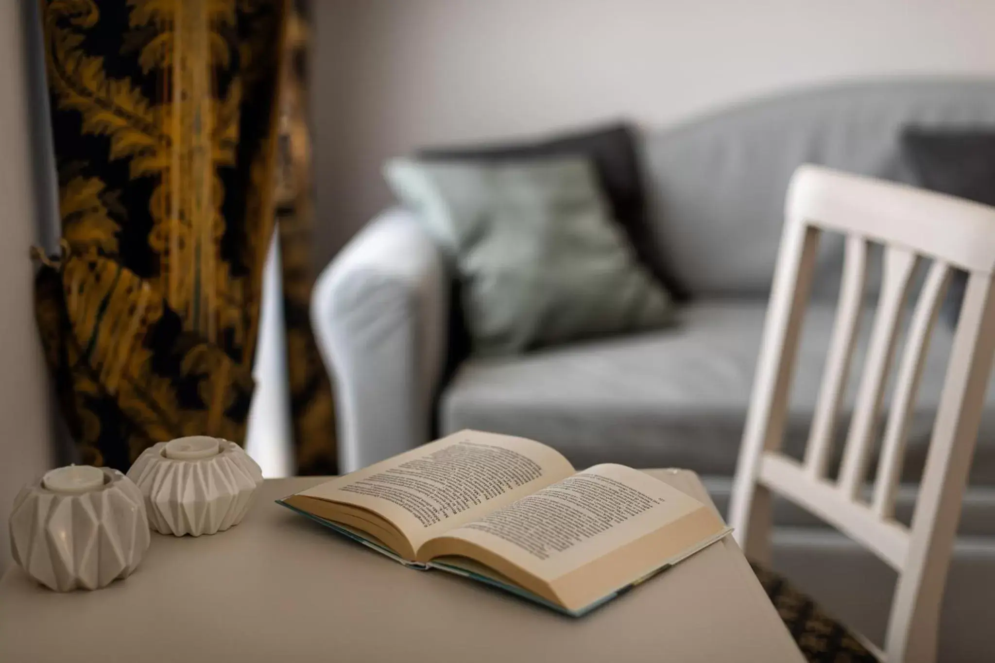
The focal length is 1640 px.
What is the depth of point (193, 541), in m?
1.249
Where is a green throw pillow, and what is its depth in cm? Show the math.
Location: (530, 250)
Edges: (391, 161), (658, 326)
Apparent span = sqrt((658 - 391)^2 + (326 - 161)^2) = 314 px
True span: about 46.5 cm
Depth = focal length * true span / apparent span = 1640 * 46.5 / 314 = 242.9 cm
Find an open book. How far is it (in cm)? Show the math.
Location: (517, 518)
Edges: (279, 502), (720, 538)
Apparent span = sqrt((720 - 279)^2 + (538 - 502)^2) = 442 px
True span: about 33.6 cm
Depth = focal length * true span / apparent span = 1640 * 33.6 / 442 = 124.7 cm
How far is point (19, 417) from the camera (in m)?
1.336
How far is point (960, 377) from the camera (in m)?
1.459
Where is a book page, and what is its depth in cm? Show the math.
Location: (584, 527)
Edges: (423, 551), (712, 512)
Apparent span = sqrt((712 - 423)^2 + (551 - 512)^2) = 292 px
True span: about 21.8 cm
Depth = focal length * true span / apparent span = 1640 * 21.8 / 292 = 122.4 cm
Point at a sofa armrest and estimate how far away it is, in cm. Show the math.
Location: (383, 336)
Edges: (375, 461), (389, 211)
Apparent span = sqrt((389 - 375)^2 + (461 - 211)^2) = 250 px
True span: about 33.3 cm
Depth = focal length * true span / apparent span = 1640 * 33.3 / 250 = 218.4 cm
